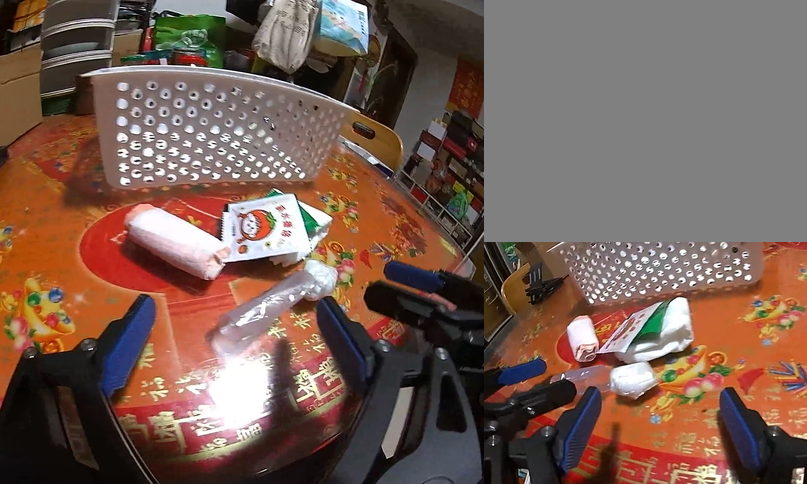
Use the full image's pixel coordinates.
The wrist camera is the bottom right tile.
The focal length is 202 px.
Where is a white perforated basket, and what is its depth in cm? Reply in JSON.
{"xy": [663, 255], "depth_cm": 22.2}
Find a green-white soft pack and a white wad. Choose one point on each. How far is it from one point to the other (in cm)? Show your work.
Green-white soft pack: pixel (663, 330), depth ≈ 17.3 cm
White wad: pixel (629, 377), depth ≈ 15.1 cm
Offset across the image ≈ 4.4 cm
Depth offset = 17.3 − 15.1 = 2.2 cm
Straight-line distance = √(offset across the image² + depth offset²) = √(4.4² + 2.2²) = 4.9 cm
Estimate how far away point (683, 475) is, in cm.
10.7
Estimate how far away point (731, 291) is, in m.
0.24
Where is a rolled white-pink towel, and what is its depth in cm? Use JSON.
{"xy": [583, 337], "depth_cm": 21.3}
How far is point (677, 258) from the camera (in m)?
0.22
